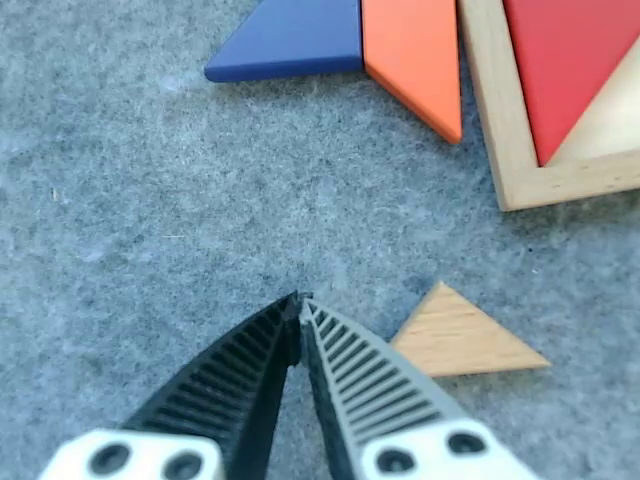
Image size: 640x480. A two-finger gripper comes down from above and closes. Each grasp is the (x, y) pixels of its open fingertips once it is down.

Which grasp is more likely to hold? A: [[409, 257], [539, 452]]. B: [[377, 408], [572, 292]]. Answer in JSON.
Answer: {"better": "B", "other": "slips"}

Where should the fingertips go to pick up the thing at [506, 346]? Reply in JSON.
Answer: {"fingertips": [[382, 376], [534, 295]]}

